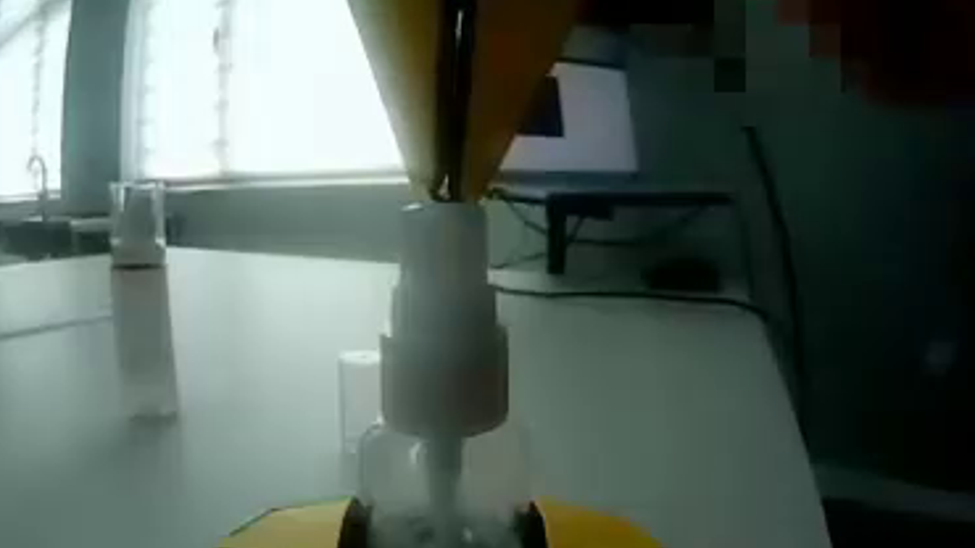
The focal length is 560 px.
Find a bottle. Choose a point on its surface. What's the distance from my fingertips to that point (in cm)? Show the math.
Where the fingertips would meet: pixel (402, 480), depth ≈ 12.4 cm
Bottle: pixel (441, 467), depth ≈ 8.9 cm
Forward = object depth − fingertip depth = 8.9 − 12.4 = -3.5 cm
Right of the fingertips ≈ 0.7 cm
Down from the fingertips ≈ -1.7 cm
Total distance = √(forward² + right² + down²) = √((-3.5)² + 0.7² + (-1.7)²) = 4.0 cm
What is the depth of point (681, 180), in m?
1.058
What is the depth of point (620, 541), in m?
0.084
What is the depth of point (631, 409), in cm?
28.1
